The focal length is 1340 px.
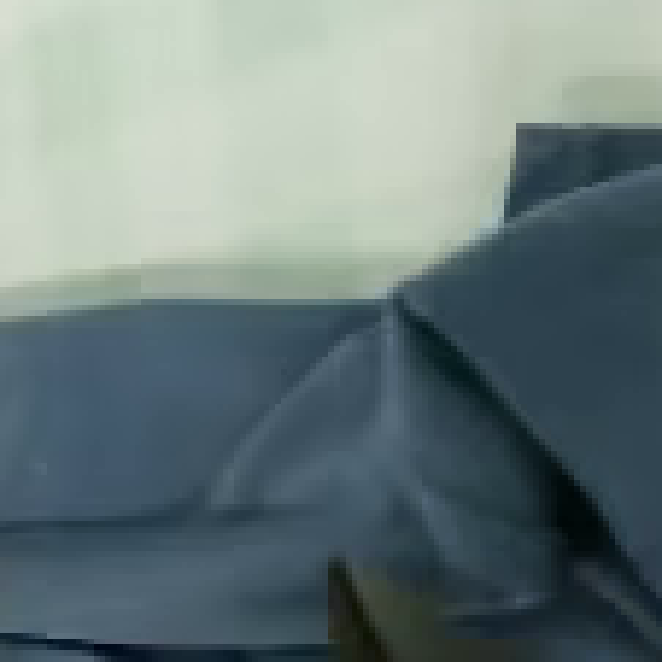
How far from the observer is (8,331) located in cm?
40.5

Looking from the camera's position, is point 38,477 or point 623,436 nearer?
point 623,436

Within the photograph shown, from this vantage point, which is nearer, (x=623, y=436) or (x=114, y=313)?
(x=623, y=436)

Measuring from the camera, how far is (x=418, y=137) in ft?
1.04

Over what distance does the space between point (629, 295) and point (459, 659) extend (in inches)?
4.67

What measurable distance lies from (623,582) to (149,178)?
0.578ft

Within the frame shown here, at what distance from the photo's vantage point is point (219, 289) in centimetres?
36.1

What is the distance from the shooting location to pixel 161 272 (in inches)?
14.77

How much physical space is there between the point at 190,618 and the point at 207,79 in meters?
0.14

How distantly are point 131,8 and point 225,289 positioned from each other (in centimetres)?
8.9

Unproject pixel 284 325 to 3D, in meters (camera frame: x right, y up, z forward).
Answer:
(-0.012, 0.001, 0.341)

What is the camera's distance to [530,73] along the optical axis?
298 mm

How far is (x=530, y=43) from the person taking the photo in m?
0.30

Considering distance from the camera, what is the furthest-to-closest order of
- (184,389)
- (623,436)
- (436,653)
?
(184,389) → (623,436) → (436,653)

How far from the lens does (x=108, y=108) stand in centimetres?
38.9

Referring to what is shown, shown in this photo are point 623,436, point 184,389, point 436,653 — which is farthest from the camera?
point 184,389

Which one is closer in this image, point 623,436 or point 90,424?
point 623,436

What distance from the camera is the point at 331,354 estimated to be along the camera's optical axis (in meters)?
0.33

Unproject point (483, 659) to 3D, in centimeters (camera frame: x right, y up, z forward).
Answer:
(1.8, -3.8, 16.1)

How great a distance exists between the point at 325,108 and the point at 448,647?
196mm

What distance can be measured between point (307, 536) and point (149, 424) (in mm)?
61

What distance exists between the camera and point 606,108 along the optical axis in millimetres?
287

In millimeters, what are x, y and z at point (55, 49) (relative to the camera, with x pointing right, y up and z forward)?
(-84, 86, 405)
